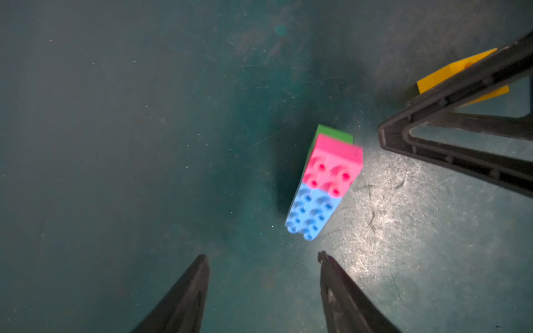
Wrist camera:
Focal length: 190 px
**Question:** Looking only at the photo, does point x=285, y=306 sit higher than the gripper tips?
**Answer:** No

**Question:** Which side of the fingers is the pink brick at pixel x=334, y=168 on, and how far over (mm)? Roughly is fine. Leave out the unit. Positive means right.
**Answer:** 49

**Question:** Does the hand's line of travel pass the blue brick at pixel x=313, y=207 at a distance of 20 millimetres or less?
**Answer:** No

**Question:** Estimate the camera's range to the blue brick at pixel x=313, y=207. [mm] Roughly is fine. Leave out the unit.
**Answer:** 150

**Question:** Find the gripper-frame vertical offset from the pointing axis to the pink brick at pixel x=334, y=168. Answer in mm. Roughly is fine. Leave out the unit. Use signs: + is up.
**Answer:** 25

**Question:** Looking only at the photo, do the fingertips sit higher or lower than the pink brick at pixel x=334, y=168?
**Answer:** Lower

